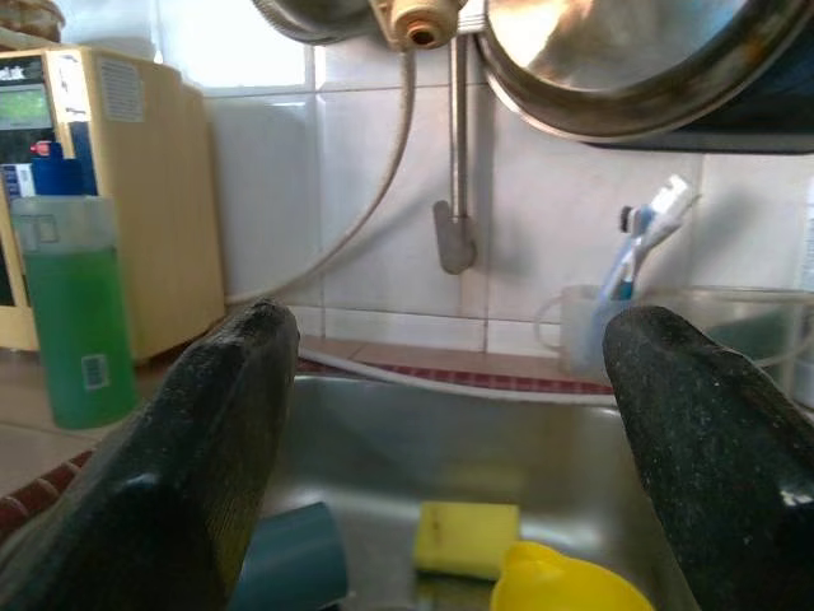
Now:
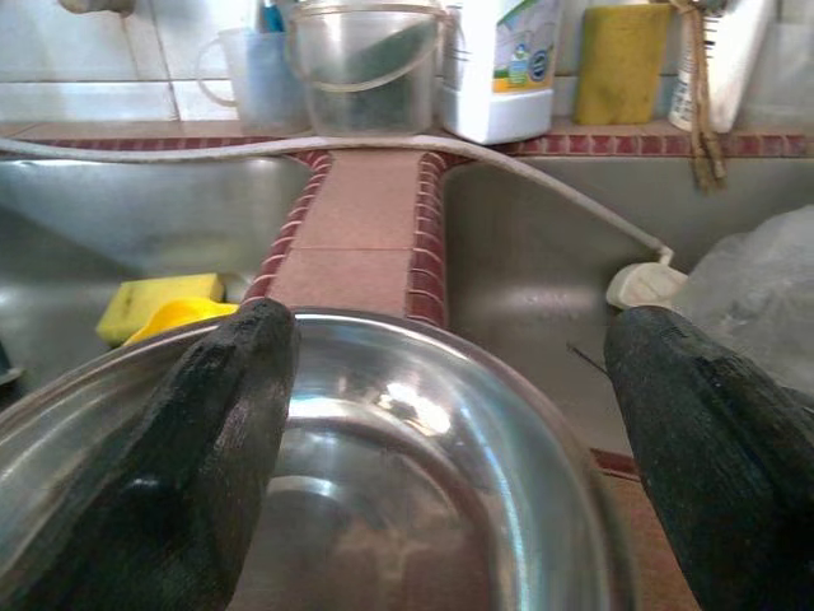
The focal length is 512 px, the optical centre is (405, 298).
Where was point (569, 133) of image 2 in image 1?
out of view
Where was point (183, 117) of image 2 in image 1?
[490, 350]
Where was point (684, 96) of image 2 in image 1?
out of view
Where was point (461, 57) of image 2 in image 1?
out of view
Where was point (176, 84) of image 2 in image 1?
[491, 322]
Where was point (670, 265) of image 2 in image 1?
out of view
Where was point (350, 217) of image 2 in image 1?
hidden
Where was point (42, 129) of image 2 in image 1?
[371, 350]
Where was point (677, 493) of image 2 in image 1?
on the gripper
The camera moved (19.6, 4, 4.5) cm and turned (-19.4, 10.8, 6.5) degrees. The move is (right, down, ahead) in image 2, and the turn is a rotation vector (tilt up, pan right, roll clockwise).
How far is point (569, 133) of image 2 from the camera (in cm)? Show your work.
Same point in image 1: out of view, so can't triangulate
Estimated depth ≈ 42.1 cm
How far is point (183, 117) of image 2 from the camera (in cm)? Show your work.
Same point in image 1: (490, 350)
Lens distortion: small
With the camera's turn undone = (490, 350) rotated by (19.4, -10.8, -6.5) degrees = (388, 170)
Shift in x = 388 - 183 = 205 px
Pixels from centre = 388 - 405 = -17 px
Depth = (focal length · move right - pixels from centre · move ahead) / shift = (512 · 19.6 - (-17) · 4.5) / 205 = (10035.2 - (-76.5)) / 205 = 10111.7 / 205 = 49.3 cm
